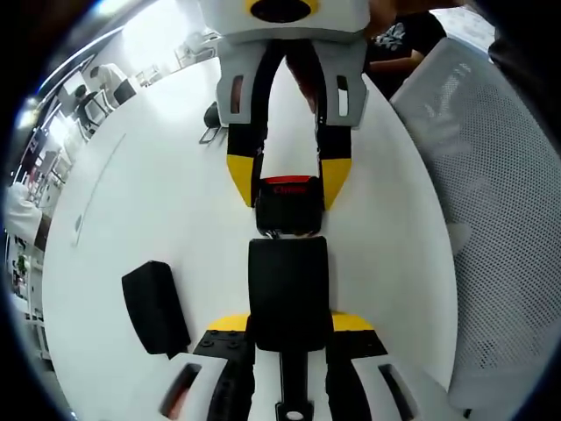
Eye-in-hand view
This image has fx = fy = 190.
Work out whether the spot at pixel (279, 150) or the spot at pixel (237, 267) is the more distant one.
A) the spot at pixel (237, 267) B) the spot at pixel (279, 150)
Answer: B) the spot at pixel (279, 150)
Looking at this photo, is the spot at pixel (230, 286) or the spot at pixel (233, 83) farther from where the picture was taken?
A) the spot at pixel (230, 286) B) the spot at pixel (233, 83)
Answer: A) the spot at pixel (230, 286)
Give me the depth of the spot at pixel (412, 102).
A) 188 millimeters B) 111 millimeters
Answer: A) 188 millimeters
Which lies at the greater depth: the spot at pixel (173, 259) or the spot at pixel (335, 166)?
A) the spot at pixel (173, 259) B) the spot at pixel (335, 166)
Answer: A) the spot at pixel (173, 259)
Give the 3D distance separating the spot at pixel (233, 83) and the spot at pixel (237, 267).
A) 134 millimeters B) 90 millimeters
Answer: A) 134 millimeters
